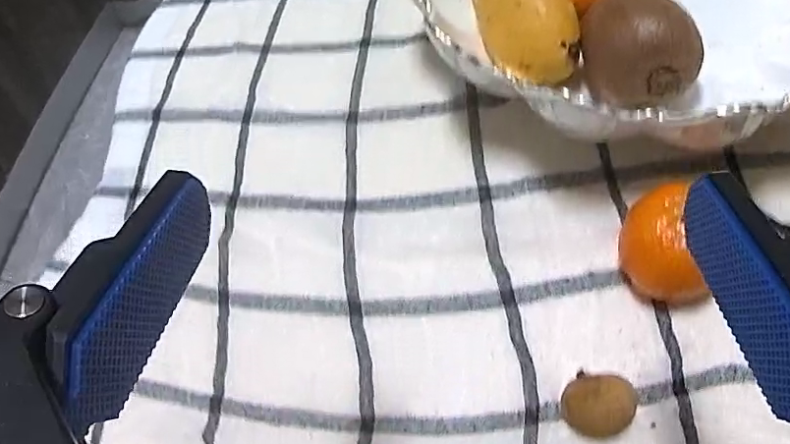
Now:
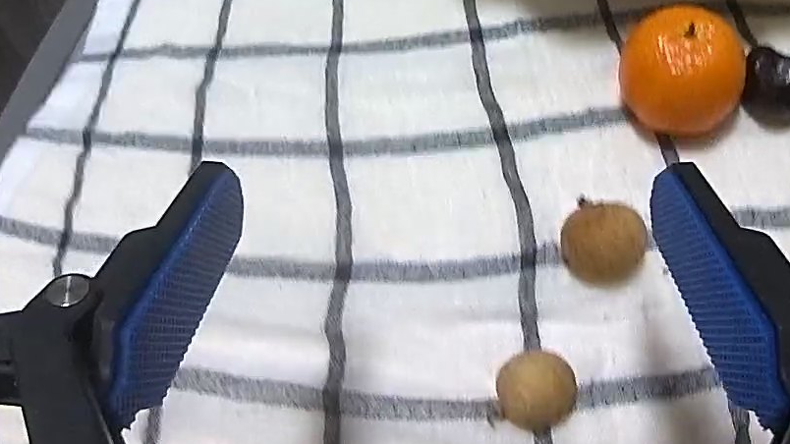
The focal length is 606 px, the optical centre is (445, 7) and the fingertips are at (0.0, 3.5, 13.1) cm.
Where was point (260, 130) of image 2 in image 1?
[283, 286]
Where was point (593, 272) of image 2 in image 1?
[589, 430]
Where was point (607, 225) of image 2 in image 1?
[602, 396]
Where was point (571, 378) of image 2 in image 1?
out of view
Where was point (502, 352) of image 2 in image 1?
out of view
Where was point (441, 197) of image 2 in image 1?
[453, 356]
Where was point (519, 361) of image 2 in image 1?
out of view
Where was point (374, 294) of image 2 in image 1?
out of view
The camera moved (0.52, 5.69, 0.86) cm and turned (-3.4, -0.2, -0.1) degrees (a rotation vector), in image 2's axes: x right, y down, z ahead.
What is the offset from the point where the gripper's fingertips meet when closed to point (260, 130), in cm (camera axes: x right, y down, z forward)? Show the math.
In image 1: (283, 286)
Lens distortion: too large to triangulate
Estimated depth ≈ 23.7 cm
Right of the camera ≈ -7.6 cm
Down from the camera ≈ 5.0 cm
Offset = (right, down, depth) − fingertips = (-7.6, 5.0, 23.7) − (0.0, 3.5, 13.1) = (-7.6, 1.5, 10.6) cm
Would closing now pinch that exact spot? no
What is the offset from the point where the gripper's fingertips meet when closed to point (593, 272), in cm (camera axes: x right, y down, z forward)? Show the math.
In image 1: (589, 430)
Lens distortion: too large to triangulate
Estimated depth ≈ 16.7 cm
Right of the camera ≈ 4.5 cm
Down from the camera ≈ 8.0 cm
Offset = (right, down, depth) − fingertips = (4.5, 8.0, 16.7) − (0.0, 3.5, 13.1) = (4.5, 4.5, 3.6) cm
Would closing now pinch that exact spot? no
